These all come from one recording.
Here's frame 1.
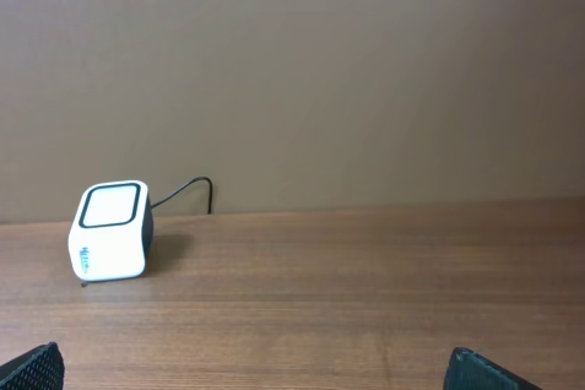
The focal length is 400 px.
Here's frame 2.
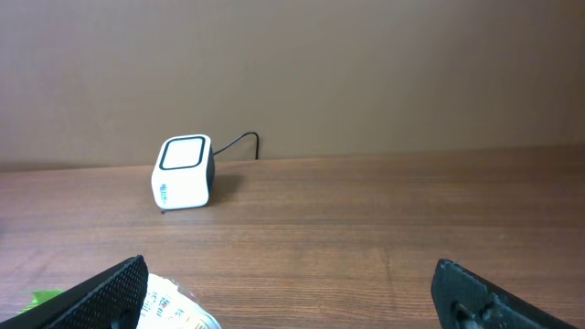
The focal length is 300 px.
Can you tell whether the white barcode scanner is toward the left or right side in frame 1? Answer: Left
